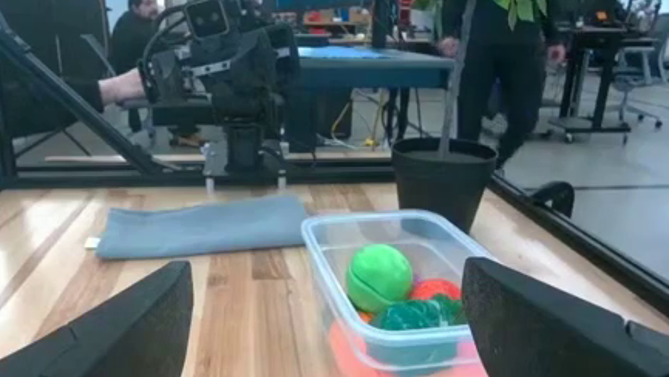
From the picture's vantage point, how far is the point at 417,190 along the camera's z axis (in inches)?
22.77

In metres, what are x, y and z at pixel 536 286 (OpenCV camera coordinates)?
(0.035, 0.017, 0.091)

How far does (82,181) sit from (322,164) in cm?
36.9

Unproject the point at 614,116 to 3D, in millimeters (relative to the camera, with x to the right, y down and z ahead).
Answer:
(2708, -700, 5187)

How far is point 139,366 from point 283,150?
2.641 ft

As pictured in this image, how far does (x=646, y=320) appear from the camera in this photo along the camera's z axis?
459mm

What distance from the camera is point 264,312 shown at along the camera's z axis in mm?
436

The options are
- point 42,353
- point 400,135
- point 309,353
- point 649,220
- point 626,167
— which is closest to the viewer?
point 42,353

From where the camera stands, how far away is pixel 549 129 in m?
4.889

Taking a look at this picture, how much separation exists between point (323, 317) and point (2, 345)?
0.848ft

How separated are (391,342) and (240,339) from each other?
16.8 cm

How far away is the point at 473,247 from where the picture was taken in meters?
0.393

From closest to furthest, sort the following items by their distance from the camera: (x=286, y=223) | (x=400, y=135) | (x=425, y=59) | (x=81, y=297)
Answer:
(x=81, y=297), (x=286, y=223), (x=425, y=59), (x=400, y=135)

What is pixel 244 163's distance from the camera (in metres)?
0.750

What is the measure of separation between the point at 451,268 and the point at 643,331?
13.39 inches

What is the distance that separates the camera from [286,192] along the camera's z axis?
0.731m

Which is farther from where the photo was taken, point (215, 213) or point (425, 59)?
point (425, 59)

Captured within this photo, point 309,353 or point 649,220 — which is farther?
point 649,220

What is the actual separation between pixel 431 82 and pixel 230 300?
920 millimetres

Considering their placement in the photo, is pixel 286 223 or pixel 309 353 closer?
pixel 309 353

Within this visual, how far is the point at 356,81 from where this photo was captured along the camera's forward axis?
1172 mm

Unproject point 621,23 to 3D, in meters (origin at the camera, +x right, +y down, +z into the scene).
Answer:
(2.352, -1.357, 4.389)

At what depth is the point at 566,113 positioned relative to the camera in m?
4.966
